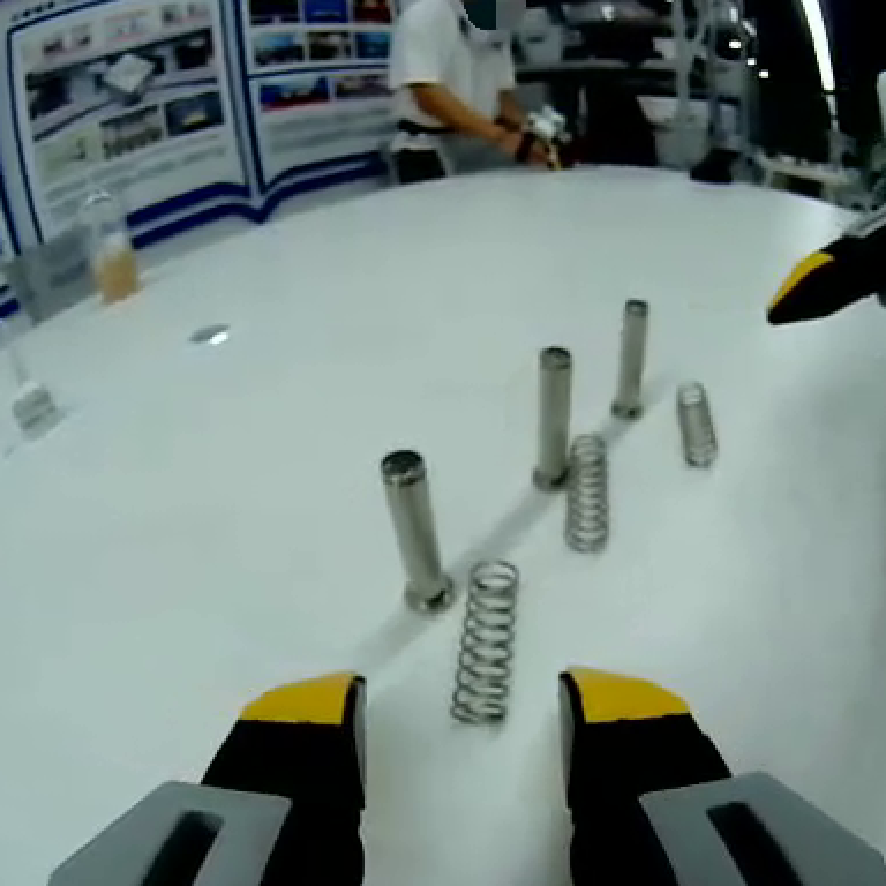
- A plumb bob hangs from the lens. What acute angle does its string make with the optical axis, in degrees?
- 54°
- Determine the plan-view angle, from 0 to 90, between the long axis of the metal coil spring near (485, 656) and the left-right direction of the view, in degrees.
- 82°
